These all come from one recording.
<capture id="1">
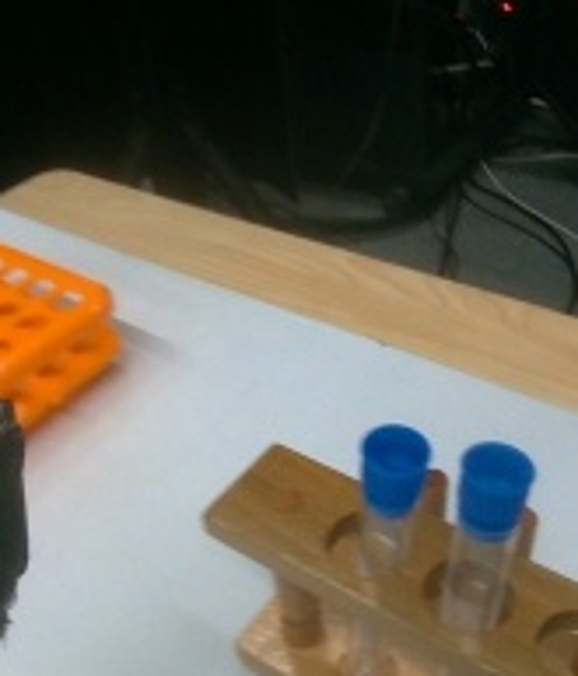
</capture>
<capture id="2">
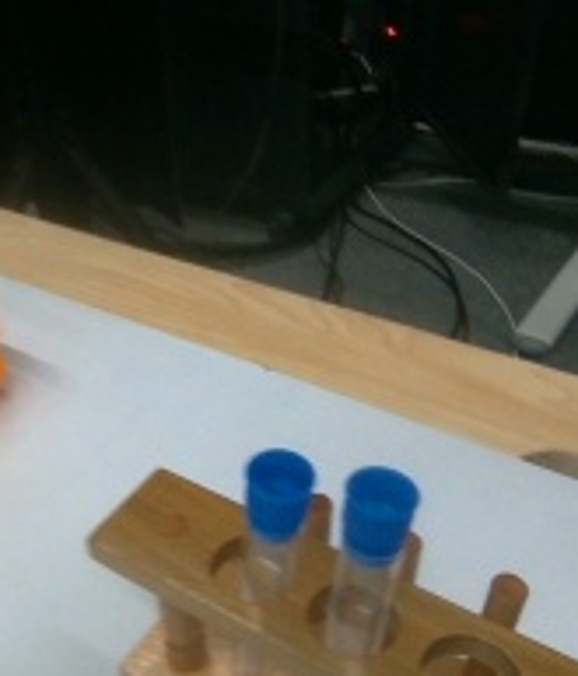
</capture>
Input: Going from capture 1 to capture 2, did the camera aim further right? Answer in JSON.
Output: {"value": "yes"}
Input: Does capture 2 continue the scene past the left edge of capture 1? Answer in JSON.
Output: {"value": "no"}
